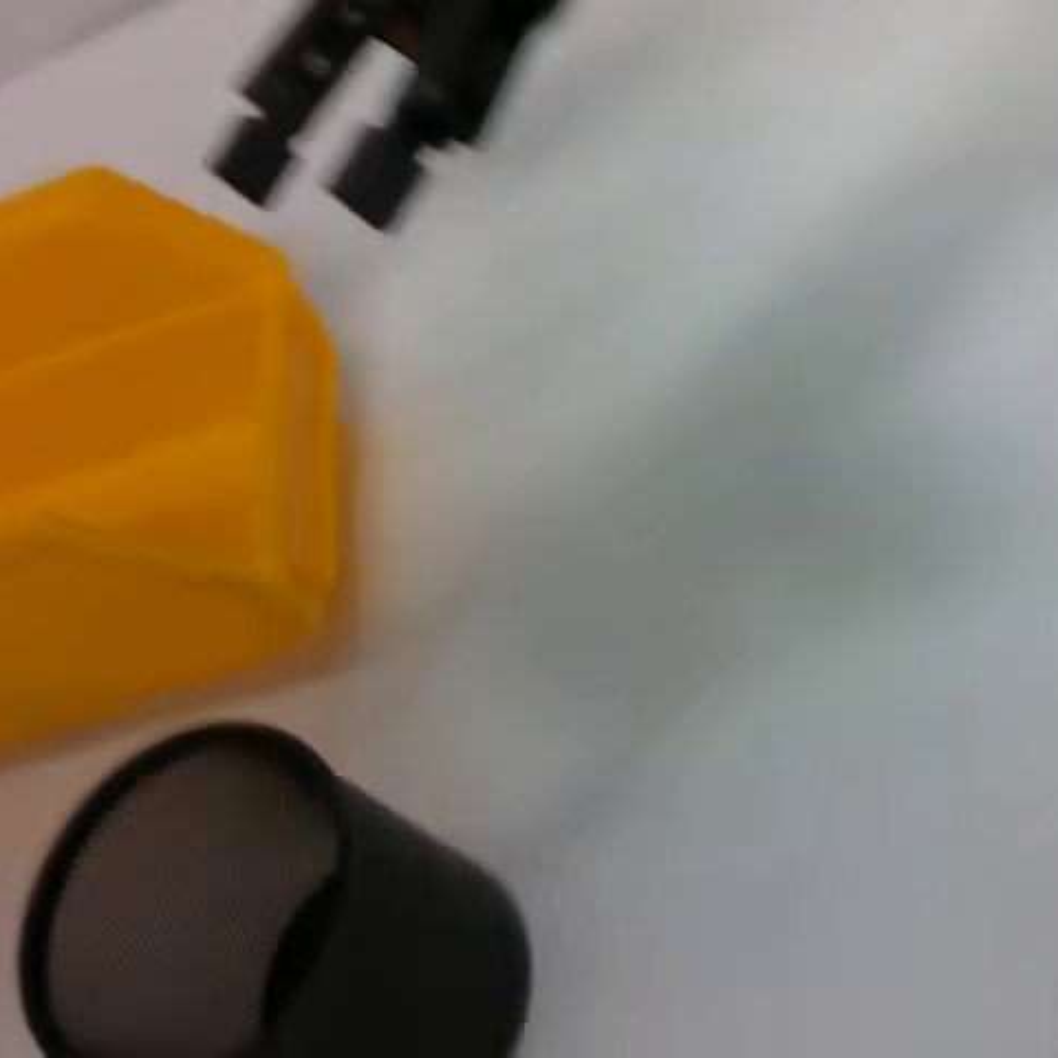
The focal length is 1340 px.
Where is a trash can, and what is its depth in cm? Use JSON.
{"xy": [126, 441], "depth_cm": 53.3}
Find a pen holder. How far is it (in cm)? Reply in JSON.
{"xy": [258, 929], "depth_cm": 36.7}
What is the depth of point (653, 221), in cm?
55.8
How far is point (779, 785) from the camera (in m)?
0.39
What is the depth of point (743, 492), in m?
0.46
